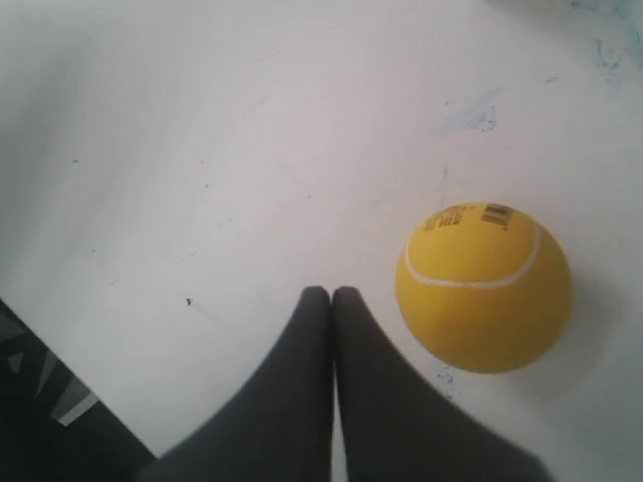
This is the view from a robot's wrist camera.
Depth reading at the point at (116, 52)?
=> Measured from the camera, the point at (116, 52) is 28.2cm away.
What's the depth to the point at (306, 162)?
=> The point at (306, 162) lies at roughly 23.6cm from the camera.
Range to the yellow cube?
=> I can't answer that: there isn't a yellow cube in the photo.
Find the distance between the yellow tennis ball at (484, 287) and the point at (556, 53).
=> The estimated distance from the point at (556, 53) to the yellow tennis ball at (484, 287) is 12.1cm.
